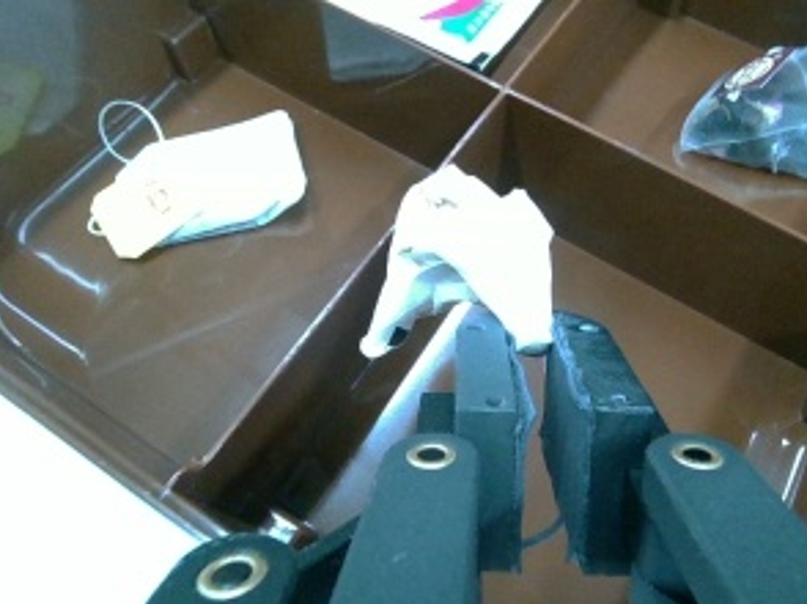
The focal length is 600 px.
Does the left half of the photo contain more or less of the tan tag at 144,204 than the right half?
more
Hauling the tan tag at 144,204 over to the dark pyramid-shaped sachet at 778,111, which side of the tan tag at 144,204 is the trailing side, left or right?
left
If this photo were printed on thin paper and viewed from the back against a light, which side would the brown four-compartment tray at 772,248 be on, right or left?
left
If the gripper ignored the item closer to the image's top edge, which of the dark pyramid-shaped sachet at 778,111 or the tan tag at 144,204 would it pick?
the tan tag
